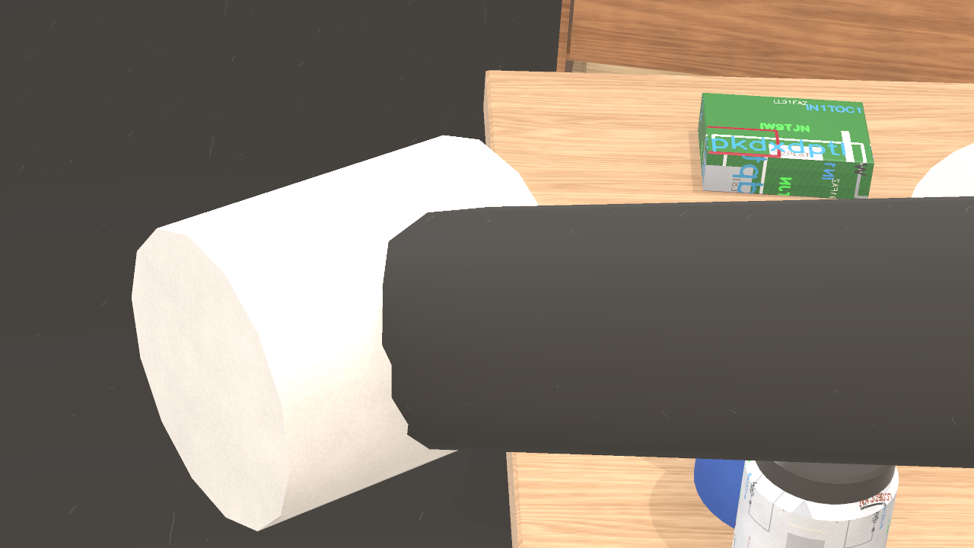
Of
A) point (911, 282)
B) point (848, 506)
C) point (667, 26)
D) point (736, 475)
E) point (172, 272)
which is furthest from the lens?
point (667, 26)

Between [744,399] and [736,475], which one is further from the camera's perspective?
[736,475]

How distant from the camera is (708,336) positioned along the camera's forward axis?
476 mm

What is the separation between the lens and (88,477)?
8.140ft

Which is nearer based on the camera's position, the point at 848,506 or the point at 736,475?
the point at 848,506

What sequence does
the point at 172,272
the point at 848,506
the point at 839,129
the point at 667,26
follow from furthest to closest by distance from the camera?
the point at 667,26
the point at 839,129
the point at 848,506
the point at 172,272

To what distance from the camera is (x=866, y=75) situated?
2.23m

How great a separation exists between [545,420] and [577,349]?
0.068 ft

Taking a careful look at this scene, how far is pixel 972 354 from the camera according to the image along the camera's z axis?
450 mm

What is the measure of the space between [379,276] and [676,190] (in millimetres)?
874

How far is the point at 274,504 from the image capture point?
20.43 inches

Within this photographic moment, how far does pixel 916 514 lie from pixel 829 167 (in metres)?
0.27

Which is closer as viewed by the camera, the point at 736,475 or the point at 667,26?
the point at 736,475

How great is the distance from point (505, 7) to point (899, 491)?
2.21 metres

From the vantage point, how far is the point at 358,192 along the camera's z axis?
1.741 ft

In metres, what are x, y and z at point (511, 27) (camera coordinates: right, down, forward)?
(0.034, -0.336, 3.280)

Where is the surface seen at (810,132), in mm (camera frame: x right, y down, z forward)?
(186, -81, 1386)

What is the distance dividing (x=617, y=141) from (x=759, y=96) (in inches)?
3.46

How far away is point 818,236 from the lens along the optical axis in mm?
472

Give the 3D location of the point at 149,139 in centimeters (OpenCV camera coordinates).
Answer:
(-42.1, -16.7, 300.4)

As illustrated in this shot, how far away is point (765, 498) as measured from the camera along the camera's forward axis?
100.9 centimetres

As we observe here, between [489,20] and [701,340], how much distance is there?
2837 mm

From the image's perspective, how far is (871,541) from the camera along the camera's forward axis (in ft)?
3.33
